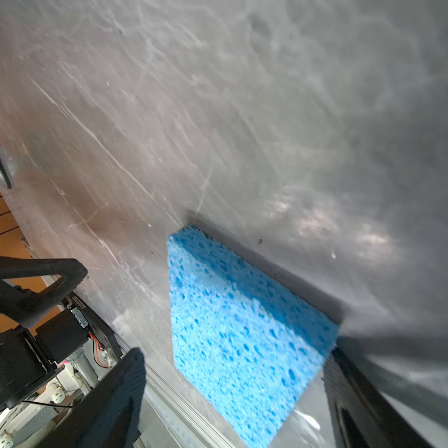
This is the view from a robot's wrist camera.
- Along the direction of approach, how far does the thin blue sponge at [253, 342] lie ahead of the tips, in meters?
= 0.009
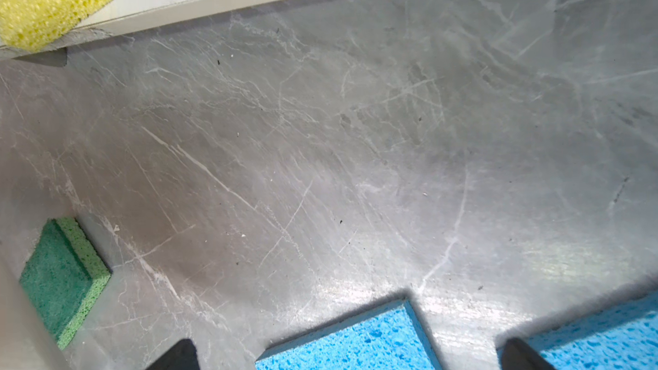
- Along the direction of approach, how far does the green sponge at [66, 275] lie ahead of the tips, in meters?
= 0.148
